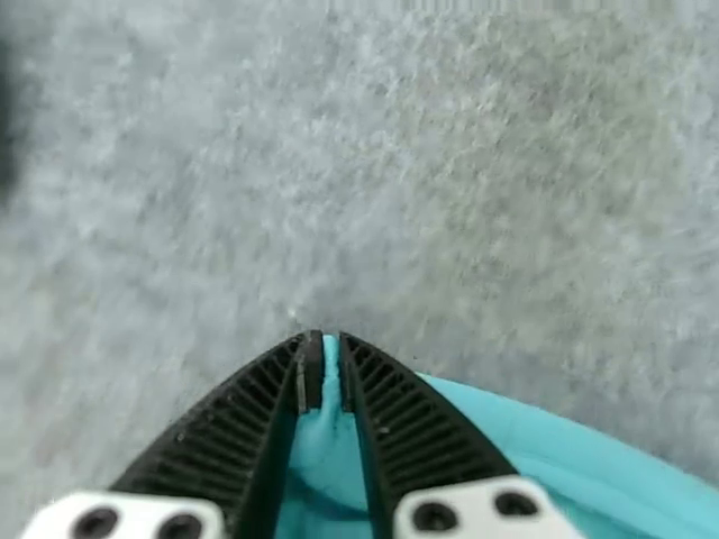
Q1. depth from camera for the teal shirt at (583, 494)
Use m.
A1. Around 0.123 m

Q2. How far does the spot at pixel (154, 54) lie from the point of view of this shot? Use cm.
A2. Around 10.2 cm

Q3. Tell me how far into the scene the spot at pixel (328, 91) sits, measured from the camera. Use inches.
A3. Around 4.3 in

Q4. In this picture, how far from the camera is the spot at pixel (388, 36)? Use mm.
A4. Around 110 mm

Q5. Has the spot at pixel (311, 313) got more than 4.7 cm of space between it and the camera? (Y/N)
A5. Y

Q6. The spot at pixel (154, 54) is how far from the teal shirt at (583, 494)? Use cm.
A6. Around 13.7 cm

